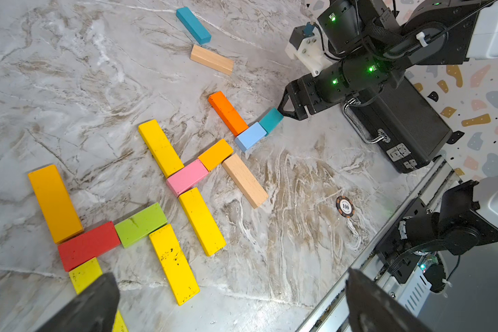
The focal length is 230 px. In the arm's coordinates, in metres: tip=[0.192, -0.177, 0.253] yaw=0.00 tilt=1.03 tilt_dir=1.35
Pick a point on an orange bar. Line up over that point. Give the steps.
Orange bar: pixel (226, 112)
Spot straight below the gripper: (165, 290)
Offset right in the image ≈ 0.072 m
Offset up in the image ≈ 0.271 m
Image right, in the arm's axes = (cos(yaw), sin(yaw)) = (cos(0.00), sin(0.00)) = (1.000, 0.000)
Image up, in the arm's axes = (-sin(yaw), cos(yaw)) = (0.000, 1.000)
Move = offset right · image right + offset up · image up = 0.072 · (1.000, 0.000) + 0.271 · (0.000, 1.000) = (0.072, 0.271) m
Target = tip + move = (0.192, -0.177) + (0.072, 0.271) = (0.264, 0.094) m
Length of the move = √(0.072² + 0.271²) = 0.280 m
Lined up to begin with (within 0.02 m)? 0.280 ≥ 0.02, so no
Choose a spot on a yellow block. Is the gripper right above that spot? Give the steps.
Yellow block: pixel (174, 263)
Spot straight below the gripper: (165, 290)
Offset right in the image ≈ 0.006 m
Offset up in the image ≈ 0.029 m
Image right, in the arm's axes = (cos(yaw), sin(yaw)) = (cos(0.00), sin(0.00)) = (1.000, 0.000)
Image up, in the arm's axes = (-sin(yaw), cos(yaw)) = (0.000, 1.000)
Move = offset right · image right + offset up · image up = 0.006 · (1.000, 0.000) + 0.029 · (0.000, 1.000) = (0.006, 0.029) m
Target = tip + move = (0.192, -0.177) + (0.006, 0.029) = (0.198, -0.148) m
Length of the move = √(0.006² + 0.029²) = 0.030 m
Lined up (within 0.02 m)? 0.030 ≥ 0.02, so no
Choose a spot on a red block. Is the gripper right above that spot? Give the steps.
Red block: pixel (99, 240)
Spot straight below the gripper: (165, 290)
Offset right in the image ≈ -0.086 m
Offset up in the image ≈ 0.049 m
Image right, in the arm's axes = (cos(yaw), sin(yaw)) = (cos(0.00), sin(0.00)) = (1.000, 0.000)
Image up, in the arm's axes = (-sin(yaw), cos(yaw)) = (0.000, 1.000)
Move = offset right · image right + offset up · image up = -0.086 · (1.000, 0.000) + 0.049 · (0.000, 1.000) = (-0.086, 0.049) m
Target = tip + move = (0.192, -0.177) + (-0.086, 0.049) = (0.106, -0.128) m
Length of the move = √((-0.086)² + 0.049²) = 0.099 m
Lined up (within 0.02 m)? 0.099 ≥ 0.02, so no
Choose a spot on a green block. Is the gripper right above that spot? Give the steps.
Green block: pixel (133, 228)
Spot straight below the gripper: (165, 290)
Offset right in the image ≈ -0.051 m
Offset up in the image ≈ 0.065 m
Image right, in the arm's axes = (cos(yaw), sin(yaw)) = (cos(0.00), sin(0.00)) = (1.000, 0.000)
Image up, in the arm's axes = (-sin(yaw), cos(yaw)) = (0.000, 1.000)
Move = offset right · image right + offset up · image up = -0.051 · (1.000, 0.000) + 0.065 · (0.000, 1.000) = (-0.051, 0.065) m
Target = tip + move = (0.192, -0.177) + (-0.051, 0.065) = (0.141, -0.112) m
Length of the move = √((-0.051)² + 0.065²) = 0.083 m
Lined up (within 0.02 m)? 0.083 ≥ 0.02, so no
